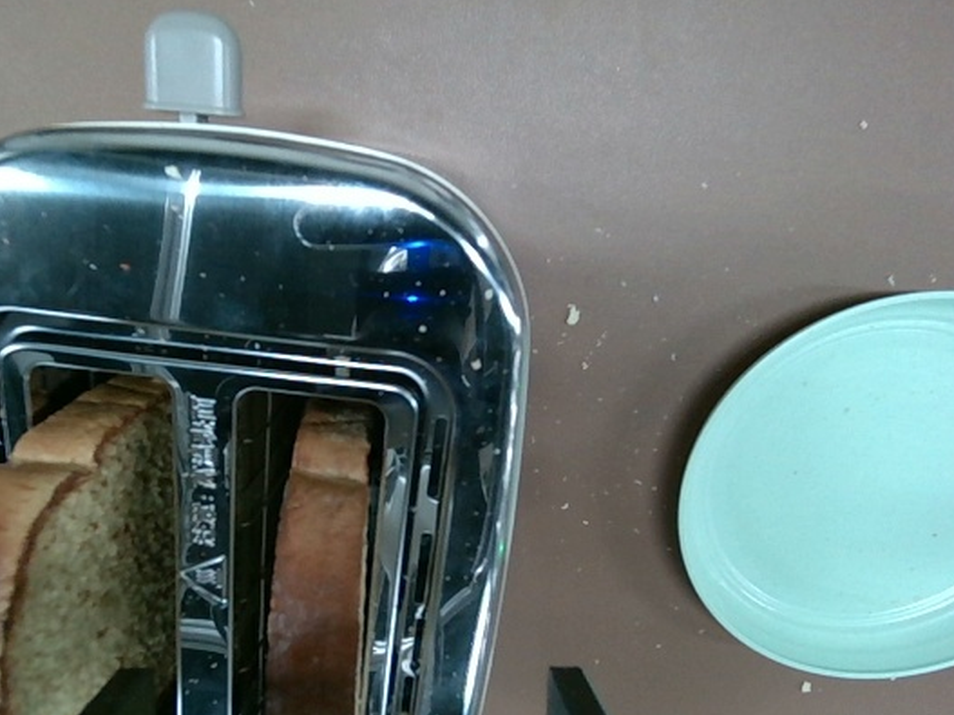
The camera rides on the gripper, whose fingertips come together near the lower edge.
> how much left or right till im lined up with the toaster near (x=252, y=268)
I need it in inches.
left by 0.8 in
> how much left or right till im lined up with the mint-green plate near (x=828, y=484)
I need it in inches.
right by 8.8 in
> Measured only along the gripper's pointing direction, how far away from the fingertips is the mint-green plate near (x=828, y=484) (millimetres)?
~183 mm
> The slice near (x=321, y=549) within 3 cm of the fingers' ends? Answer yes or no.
no
